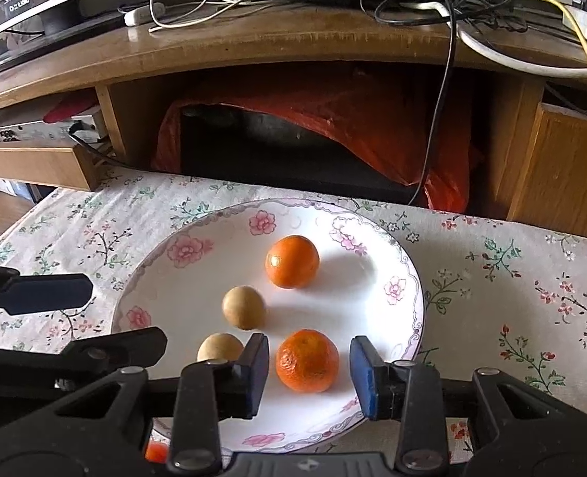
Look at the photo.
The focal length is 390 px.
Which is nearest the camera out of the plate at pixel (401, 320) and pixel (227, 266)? The plate at pixel (401, 320).
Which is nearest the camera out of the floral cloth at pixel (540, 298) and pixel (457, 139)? The floral cloth at pixel (540, 298).
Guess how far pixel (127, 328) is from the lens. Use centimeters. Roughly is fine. 21 centimeters.
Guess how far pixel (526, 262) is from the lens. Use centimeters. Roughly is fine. 24 centimeters.
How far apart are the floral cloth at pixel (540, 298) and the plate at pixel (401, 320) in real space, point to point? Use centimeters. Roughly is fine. 11 centimeters.
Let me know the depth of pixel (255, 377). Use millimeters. 109 millimeters.
